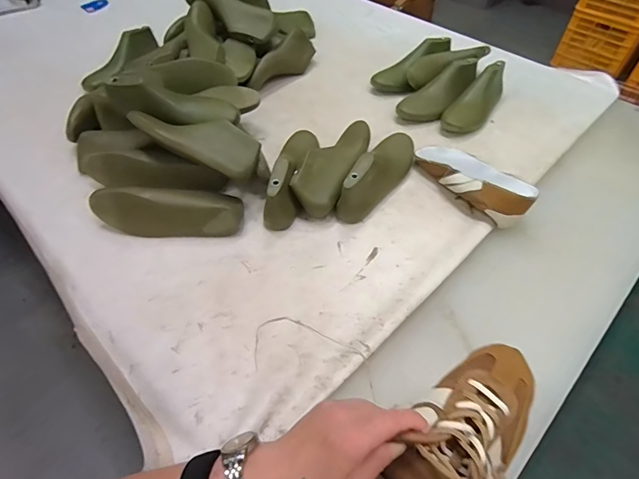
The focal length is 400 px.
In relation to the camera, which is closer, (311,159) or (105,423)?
(311,159)

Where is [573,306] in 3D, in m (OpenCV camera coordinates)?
(0.424, 0.111, 0.667)

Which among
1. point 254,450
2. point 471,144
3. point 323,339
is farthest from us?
point 471,144

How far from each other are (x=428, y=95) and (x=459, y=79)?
0.092 m

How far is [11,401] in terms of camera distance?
1315 mm

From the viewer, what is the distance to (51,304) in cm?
144.0

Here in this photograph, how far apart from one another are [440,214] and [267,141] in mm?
439

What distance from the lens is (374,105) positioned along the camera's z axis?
1042 millimetres

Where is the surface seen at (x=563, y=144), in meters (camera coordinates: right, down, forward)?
(0.569, -0.221, 0.930)

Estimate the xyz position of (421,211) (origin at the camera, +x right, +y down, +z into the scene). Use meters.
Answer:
(0.205, -0.057, 0.806)

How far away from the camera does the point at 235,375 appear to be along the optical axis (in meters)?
0.584

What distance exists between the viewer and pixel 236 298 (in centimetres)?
67.0

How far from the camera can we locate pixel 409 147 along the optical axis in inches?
34.38

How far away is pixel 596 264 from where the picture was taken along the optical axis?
27.97 inches

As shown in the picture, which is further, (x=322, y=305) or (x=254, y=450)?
(x=322, y=305)

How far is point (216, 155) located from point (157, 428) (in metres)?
0.480

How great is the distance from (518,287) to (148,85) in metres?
0.790

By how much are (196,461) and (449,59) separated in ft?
3.531

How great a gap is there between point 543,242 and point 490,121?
41.1 centimetres

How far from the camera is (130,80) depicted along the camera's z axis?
0.769 meters

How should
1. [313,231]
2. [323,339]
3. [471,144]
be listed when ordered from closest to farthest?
[323,339]
[313,231]
[471,144]

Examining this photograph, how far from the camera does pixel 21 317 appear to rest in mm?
1414
